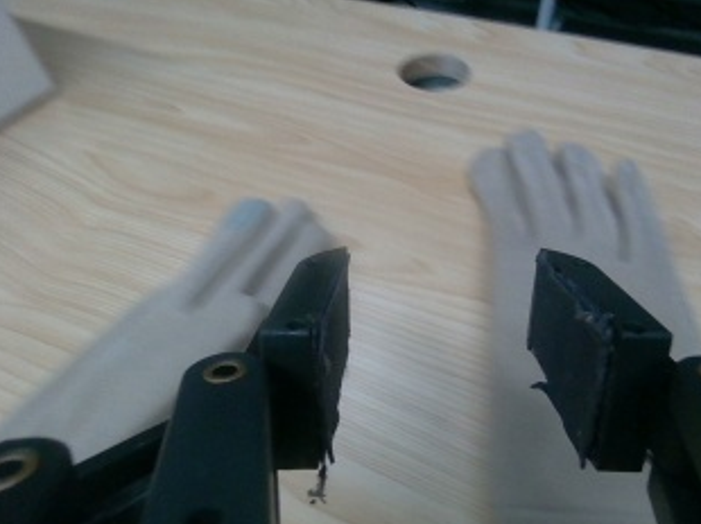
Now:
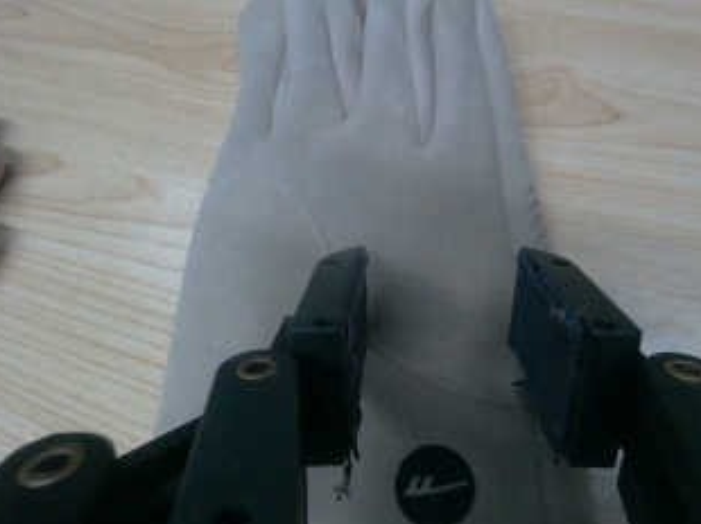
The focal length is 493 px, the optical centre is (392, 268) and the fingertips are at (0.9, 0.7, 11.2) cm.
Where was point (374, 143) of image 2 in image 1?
[595, 255]
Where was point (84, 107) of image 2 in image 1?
[365, 209]
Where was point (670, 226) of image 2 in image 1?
out of view
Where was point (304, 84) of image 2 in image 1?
[547, 216]
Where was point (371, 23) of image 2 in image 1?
[578, 185]
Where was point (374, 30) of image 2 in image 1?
[581, 189]
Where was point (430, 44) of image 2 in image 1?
[616, 203]
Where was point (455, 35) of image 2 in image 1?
[633, 199]
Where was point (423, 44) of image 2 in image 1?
[609, 203]
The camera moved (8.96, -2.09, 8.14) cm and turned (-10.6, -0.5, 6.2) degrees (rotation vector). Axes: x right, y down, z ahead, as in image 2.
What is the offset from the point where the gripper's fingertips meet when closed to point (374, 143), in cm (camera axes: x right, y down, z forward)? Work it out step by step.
Match in image 1: (595, 255)
Lens distortion: small
With the camera's turn undone = (595, 255) rotated by (10.6, 0.5, -6.2) degrees = (598, 139)
Disparity in x = 598 − 374 = 224 px
Pixels from centre = 598 − 392 = 206 px
Depth = (focal length × move right − pixels from centre × move ahead) ÷ disparity = (493 × 8.96 − 206 × 8.14) ÷ 224 = (4417.28 − 1676.84) ÷ 224 = 2740.44 ÷ 224 = 12.2 cm
Right of the camera = (x − centre x) × depth ÷ focal length = (374 − 392) × 12.2 ÷ 493 = -0.4 cm
Down from the camera = (y − centre y) × depth ÷ focal length = (143 − 268) × 12.2 ÷ 493 = -3.1 cm
From the fingertips = (right, down, depth) − fingertips = (-0.4, -3.1, 12.2) − (0.9, 0.7, 11.2) = (-1.3, -3.8, 1.0) cm
Between the fingers? no
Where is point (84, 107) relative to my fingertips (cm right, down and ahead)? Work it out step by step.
Match in image 1: (365, 209)
Lens distortion: small
With the camera's turn undone = (365, 209) rotated by (10.6, 0.5, -6.2) degrees = (357, 117)
Disparity in x = 357 − 84 = 273 px
Pixels from centre = 357 − 392 = -35 px
Depth = (focal length × move right − pixels from centre × move ahead) ÷ disparity = (493 × 8.96 − (-35) × 8.14) ÷ 273 = (4417.28 − (-284.9)) ÷ 273 = 4702.18 ÷ 273 = 17.2 cm
Right of the camera = (x − centre x) × depth ÷ focal length = (84 − 392) × 17.2 ÷ 493 = -10.7 cm
Down from the camera = (y − centre y) × depth ÷ focal length = (107 − 268) × 17.2 ÷ 493 = -5.6 cm
From the fingertips = (right, down, depth) − fingertips = (-10.7, -5.6, 17.2) − (0.9, 0.7, 11.2) = (-11.6, -6.3, 6.0) cm
Between the fingers? no
